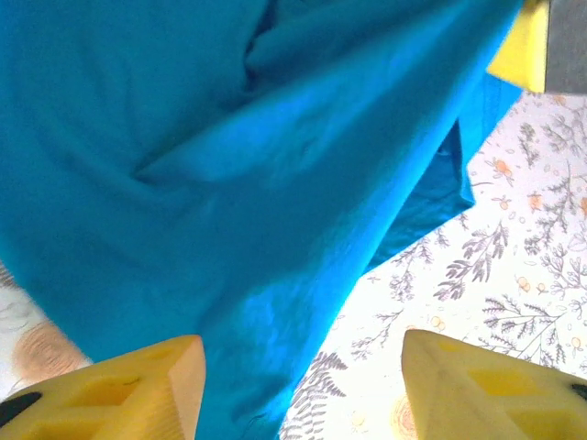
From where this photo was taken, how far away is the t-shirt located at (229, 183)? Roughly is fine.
23 cm
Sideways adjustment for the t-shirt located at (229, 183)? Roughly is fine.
left 5 cm
